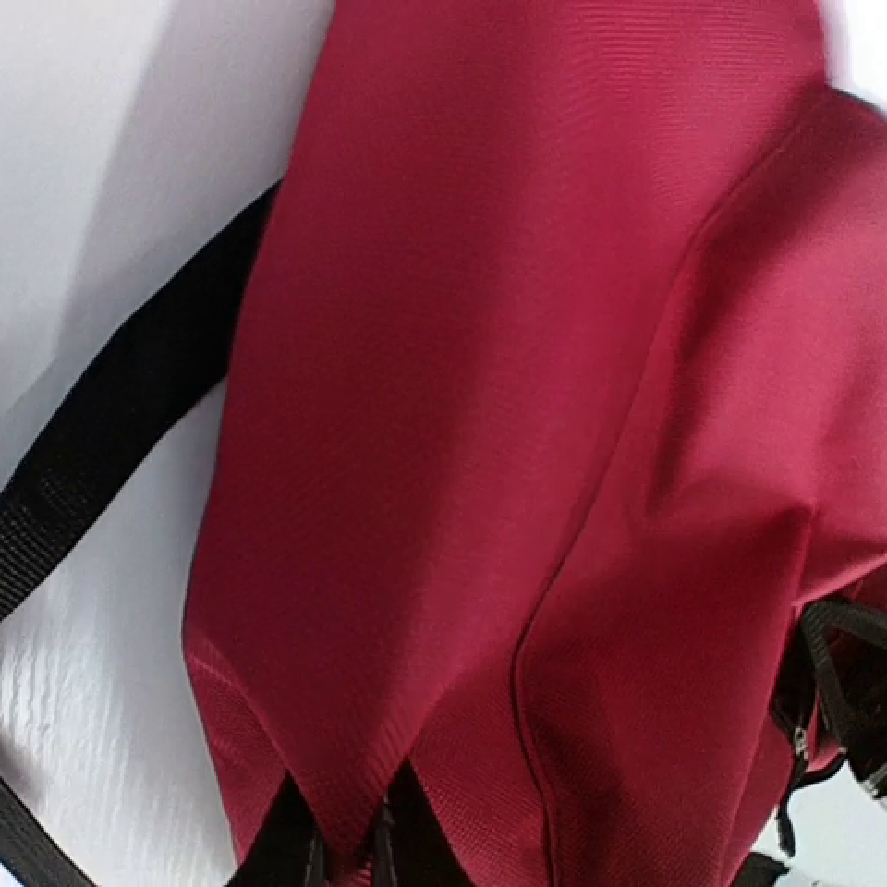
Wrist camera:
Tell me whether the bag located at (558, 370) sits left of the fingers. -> No.
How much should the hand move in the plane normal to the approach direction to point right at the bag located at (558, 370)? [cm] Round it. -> 4cm to the right and 4cm up.
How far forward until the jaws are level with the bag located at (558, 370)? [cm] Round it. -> 6cm.
